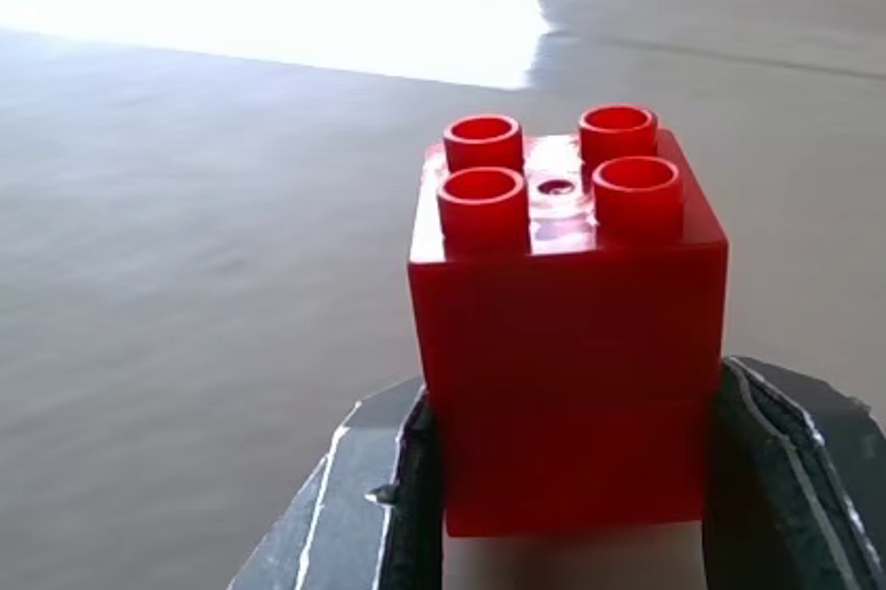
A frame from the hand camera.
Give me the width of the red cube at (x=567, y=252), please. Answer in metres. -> 0.03 m
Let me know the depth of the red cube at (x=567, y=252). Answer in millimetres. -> 80 mm
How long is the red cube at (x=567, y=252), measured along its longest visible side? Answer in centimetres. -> 5 cm
